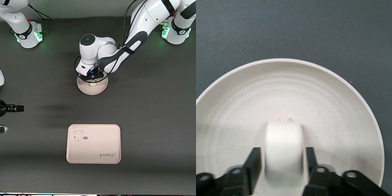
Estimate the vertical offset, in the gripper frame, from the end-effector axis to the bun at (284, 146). up: 0.8 inches
